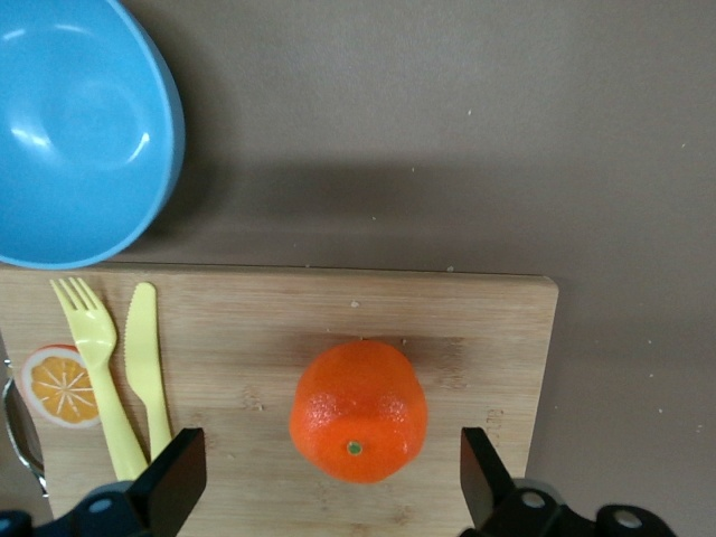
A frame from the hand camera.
How far forward along the gripper's pointing direction does the orange at pixel (359, 414) sit relative to the gripper's fingertips? 3.8 centimetres.
If the jaws kept going straight ahead, would they pass within 2.2 centimetres of the orange at pixel (359, 414)? Yes.
